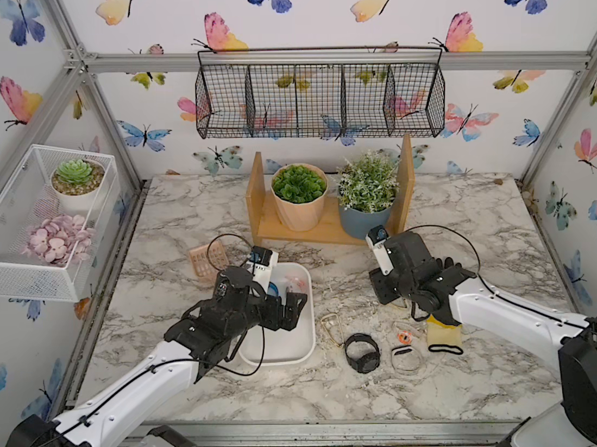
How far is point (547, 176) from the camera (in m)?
1.201
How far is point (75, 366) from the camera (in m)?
0.935
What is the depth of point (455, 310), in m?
0.617
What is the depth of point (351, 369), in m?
0.870
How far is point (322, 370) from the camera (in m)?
0.880
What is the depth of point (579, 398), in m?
0.461
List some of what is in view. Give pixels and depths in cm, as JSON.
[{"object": "white translucent watch", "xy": [405, 358], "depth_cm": 89.2}, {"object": "black watch", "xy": [362, 350], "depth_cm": 90.6}, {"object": "pink artificial flowers", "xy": [56, 238], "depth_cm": 63.1}, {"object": "succulent in white pot", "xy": [75, 183], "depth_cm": 72.6}, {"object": "pink pot green plant", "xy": [299, 190], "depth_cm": 94.6}]
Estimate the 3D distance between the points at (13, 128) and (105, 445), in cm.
64.6
